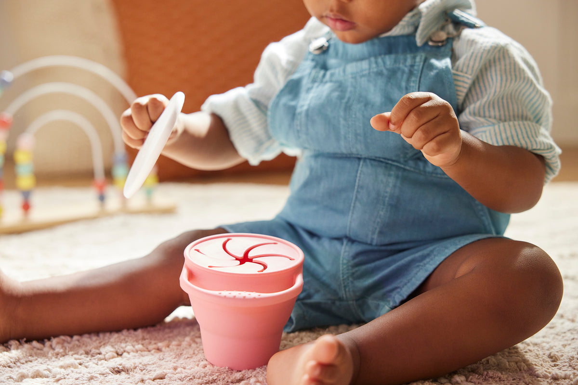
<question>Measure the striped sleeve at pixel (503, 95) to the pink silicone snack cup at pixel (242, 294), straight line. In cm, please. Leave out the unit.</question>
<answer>28.4</answer>
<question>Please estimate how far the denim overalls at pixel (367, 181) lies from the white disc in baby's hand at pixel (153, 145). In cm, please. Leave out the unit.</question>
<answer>18.9</answer>
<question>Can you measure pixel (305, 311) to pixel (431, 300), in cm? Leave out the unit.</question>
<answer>12.9</answer>
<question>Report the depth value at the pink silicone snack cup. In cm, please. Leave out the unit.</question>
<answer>57.3</answer>
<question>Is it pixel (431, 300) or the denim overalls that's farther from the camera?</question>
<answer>denim overalls</answer>
